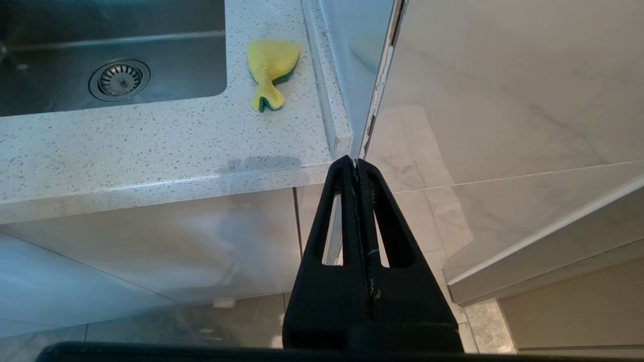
**How much distance separates the camera from the spot at [0, 216]?
(A) 29 cm
(B) 50 cm**
(A) 29 cm

**Of the two, the spot at [163, 127] and the spot at [344, 118], which one is farther back?
(A) the spot at [163, 127]
(B) the spot at [344, 118]**
(A) the spot at [163, 127]

**What depth does the camera see the spot at [321, 20] at?
(A) 66 cm
(B) 17 cm
(C) 34 cm
(D) 9 cm**
(C) 34 cm

**From where this photo was taken, how far away is the spot at [175, 156]?
(A) 56 cm
(B) 31 cm
(C) 187 cm
(D) 102 cm**
(B) 31 cm

**Please tell me the depth of the spot at [490, 168] as seen from the camera.
(A) 17 cm
(B) 35 cm
(C) 8 cm**
(B) 35 cm

